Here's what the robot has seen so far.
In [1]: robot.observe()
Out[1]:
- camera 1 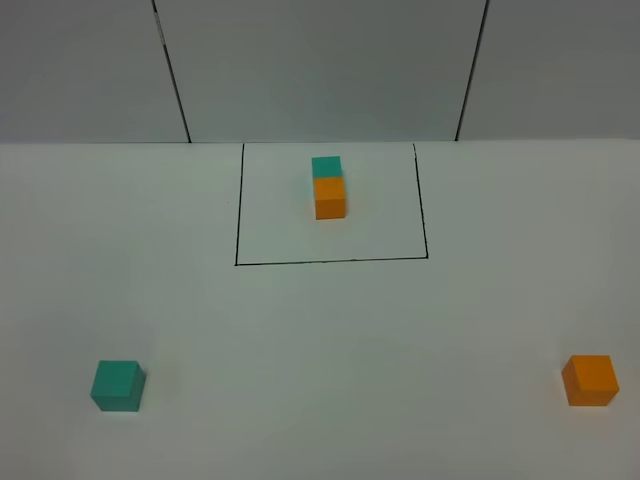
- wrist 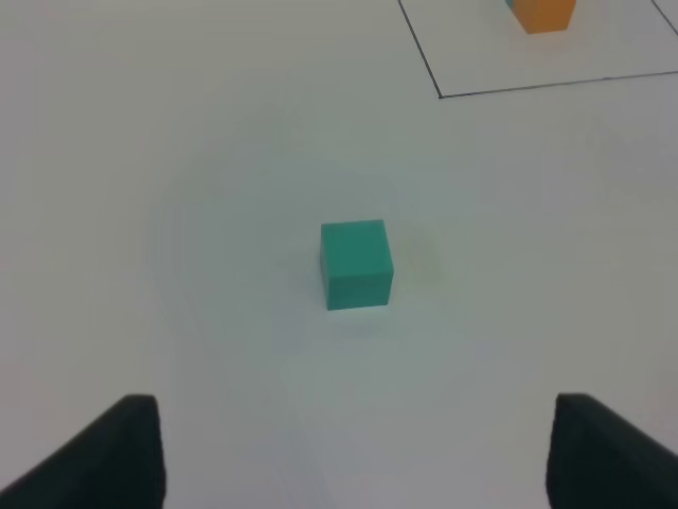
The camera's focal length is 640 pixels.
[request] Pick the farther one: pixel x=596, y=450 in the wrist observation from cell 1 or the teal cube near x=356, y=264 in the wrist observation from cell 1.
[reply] the teal cube near x=356, y=264 in the wrist observation from cell 1
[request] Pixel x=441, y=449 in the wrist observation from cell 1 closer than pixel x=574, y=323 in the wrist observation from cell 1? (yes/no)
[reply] yes
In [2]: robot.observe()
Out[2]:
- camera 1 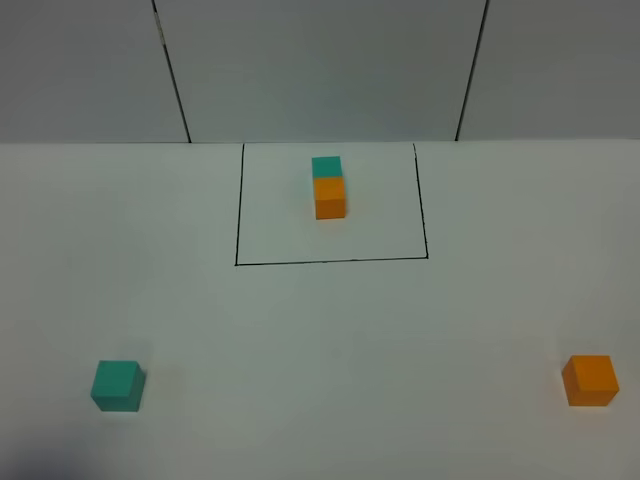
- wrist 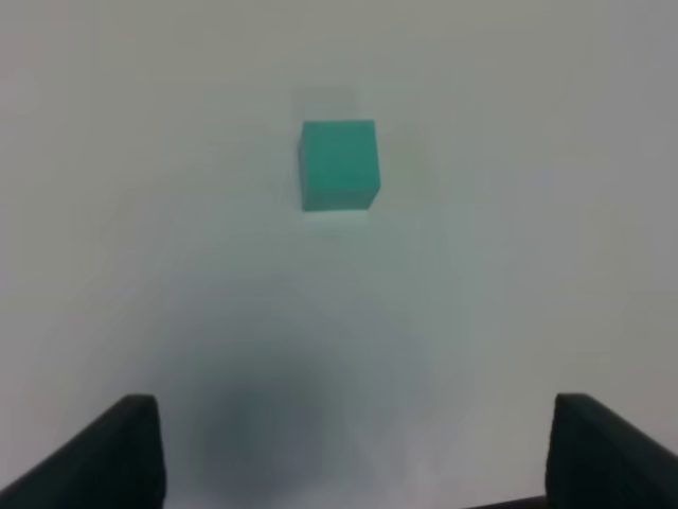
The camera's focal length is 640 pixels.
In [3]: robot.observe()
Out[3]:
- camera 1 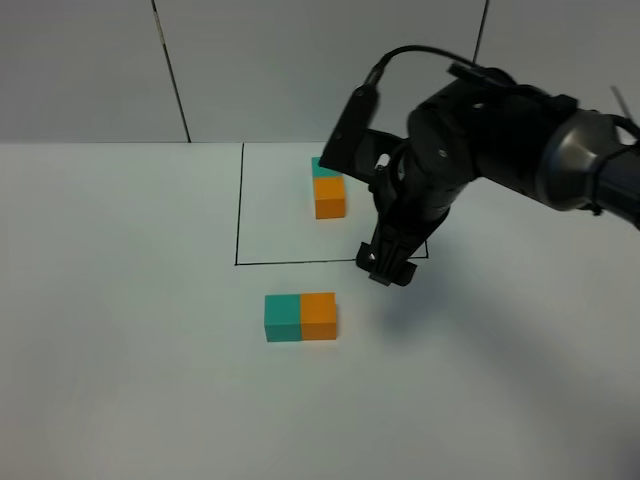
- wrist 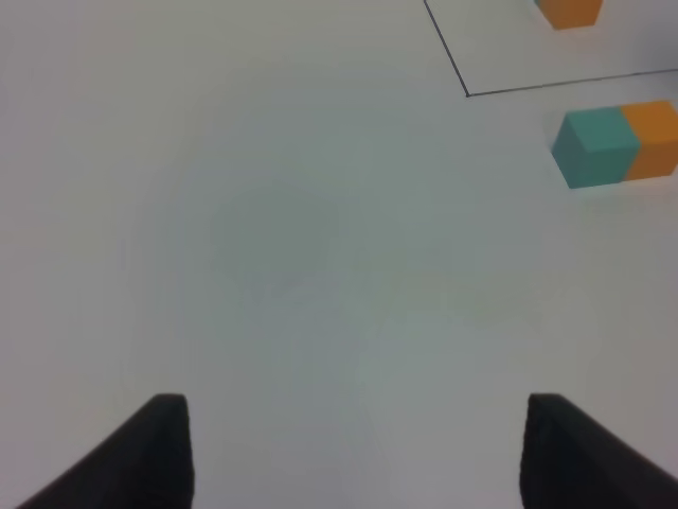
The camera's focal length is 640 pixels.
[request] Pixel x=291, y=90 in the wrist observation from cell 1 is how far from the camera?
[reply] 0.536 m
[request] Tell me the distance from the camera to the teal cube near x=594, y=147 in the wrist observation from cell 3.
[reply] 0.458 m
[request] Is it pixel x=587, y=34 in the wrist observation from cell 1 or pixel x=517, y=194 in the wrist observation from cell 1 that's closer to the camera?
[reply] pixel x=517, y=194 in the wrist observation from cell 1
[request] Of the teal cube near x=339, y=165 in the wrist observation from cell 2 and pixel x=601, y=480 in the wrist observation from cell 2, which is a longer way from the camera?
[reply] the teal cube near x=339, y=165 in the wrist observation from cell 2
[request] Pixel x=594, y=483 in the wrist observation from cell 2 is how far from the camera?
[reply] 0.104 m
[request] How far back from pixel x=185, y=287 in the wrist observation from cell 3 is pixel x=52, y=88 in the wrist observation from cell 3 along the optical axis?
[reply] 0.119 m
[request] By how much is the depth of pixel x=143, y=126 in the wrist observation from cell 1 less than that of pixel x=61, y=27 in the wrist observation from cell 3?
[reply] 0.084 m
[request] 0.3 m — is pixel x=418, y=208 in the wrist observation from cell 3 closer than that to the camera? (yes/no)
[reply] no
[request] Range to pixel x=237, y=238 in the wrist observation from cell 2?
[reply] 0.354 m
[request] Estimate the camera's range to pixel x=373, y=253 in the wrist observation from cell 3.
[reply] 0.435 m
